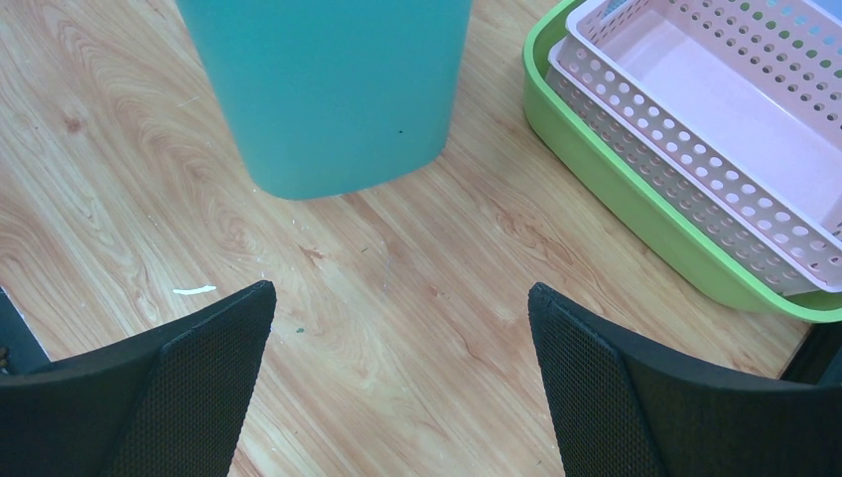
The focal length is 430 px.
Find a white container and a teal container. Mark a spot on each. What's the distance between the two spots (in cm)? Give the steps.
White container: at (759, 253), depth ≈ 33.7 cm
Teal container: at (332, 70), depth ≈ 27.2 cm
Gap across the image ≈ 34.8 cm
Depth gap = 33.7 − 27.2 = 6.5 cm
Distance = √(gap across the image² + depth gap²) = √(34.8² + 6.5²) = 35.4 cm
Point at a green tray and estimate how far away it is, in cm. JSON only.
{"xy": [647, 214], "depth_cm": 36.3}
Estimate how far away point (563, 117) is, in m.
0.364
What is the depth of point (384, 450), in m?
0.326
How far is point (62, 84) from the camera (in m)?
0.414
